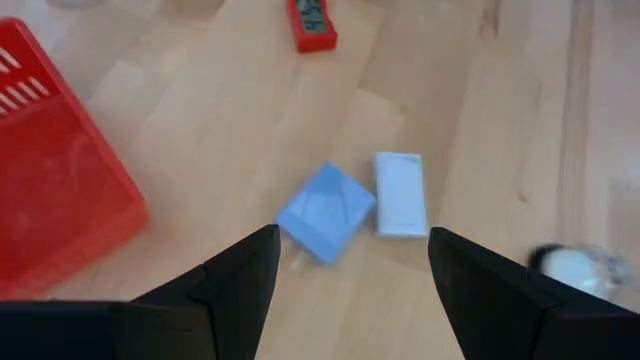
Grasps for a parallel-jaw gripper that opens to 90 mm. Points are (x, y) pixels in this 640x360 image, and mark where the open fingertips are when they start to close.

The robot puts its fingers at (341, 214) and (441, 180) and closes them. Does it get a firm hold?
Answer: No

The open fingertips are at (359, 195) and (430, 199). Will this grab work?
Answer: No

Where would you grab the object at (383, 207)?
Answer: [[387, 150], [403, 250]]

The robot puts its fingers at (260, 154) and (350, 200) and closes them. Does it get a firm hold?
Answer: No

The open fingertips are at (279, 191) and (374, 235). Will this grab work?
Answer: Yes

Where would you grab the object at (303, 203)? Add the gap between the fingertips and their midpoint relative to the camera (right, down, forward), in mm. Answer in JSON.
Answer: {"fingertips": [[286, 189], [360, 247]], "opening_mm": 67, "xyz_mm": [0, 25, 229]}

